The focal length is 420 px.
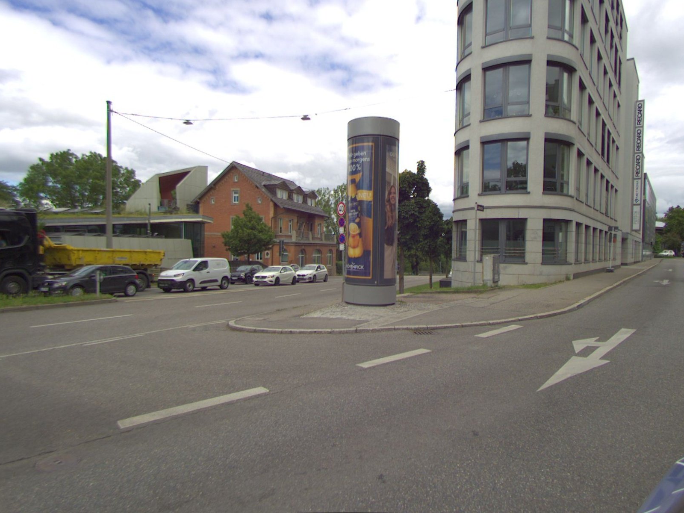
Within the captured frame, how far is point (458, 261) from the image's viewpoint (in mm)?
21619

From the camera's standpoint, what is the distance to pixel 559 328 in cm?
815

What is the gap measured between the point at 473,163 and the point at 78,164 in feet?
187

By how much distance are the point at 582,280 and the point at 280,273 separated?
63.0 ft

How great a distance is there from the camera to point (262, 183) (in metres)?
50.6

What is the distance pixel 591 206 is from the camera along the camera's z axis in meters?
23.3

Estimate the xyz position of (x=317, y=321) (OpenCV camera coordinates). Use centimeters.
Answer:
(-57, 147, 996)

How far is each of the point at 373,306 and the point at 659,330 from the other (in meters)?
6.00

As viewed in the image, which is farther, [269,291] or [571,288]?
[269,291]

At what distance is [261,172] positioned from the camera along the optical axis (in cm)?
5534

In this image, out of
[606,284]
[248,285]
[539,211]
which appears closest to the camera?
[606,284]

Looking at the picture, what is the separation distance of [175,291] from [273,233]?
21.2 metres

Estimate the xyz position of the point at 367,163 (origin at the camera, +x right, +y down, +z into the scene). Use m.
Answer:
(0.66, -2.33, 11.03)

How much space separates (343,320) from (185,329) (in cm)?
424

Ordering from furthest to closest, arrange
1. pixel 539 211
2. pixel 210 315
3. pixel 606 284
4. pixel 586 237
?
1. pixel 586 237
2. pixel 539 211
3. pixel 606 284
4. pixel 210 315

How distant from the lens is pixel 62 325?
11268 millimetres

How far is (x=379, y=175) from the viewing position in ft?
36.0

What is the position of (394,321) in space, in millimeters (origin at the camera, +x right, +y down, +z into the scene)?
(1149, 1379, 9312)

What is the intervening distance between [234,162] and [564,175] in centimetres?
3960

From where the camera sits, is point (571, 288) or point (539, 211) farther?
point (539, 211)

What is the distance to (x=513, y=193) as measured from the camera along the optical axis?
63.2 ft

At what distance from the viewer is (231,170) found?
5173cm

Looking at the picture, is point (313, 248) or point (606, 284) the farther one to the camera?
point (313, 248)
